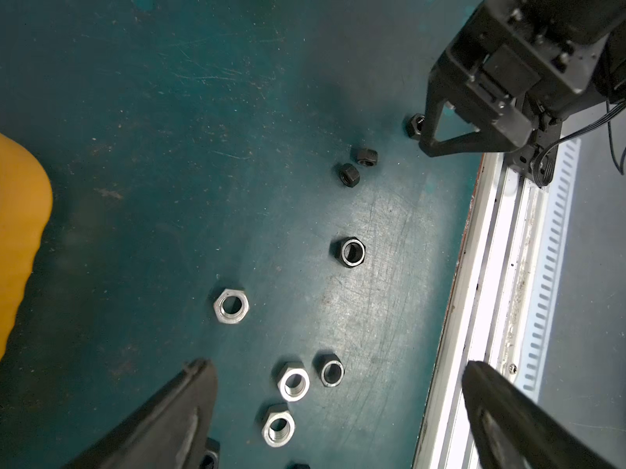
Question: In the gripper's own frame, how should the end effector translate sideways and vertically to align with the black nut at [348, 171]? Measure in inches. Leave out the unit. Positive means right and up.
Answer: 0.3, 1.0

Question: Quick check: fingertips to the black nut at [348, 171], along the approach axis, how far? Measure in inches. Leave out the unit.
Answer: 6.3

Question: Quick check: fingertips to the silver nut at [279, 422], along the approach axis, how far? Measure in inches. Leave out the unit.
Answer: 2.4

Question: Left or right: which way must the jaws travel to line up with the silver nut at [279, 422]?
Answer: left

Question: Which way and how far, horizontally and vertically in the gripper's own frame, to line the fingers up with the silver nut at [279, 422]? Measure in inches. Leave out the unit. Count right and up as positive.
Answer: -1.9, -5.5

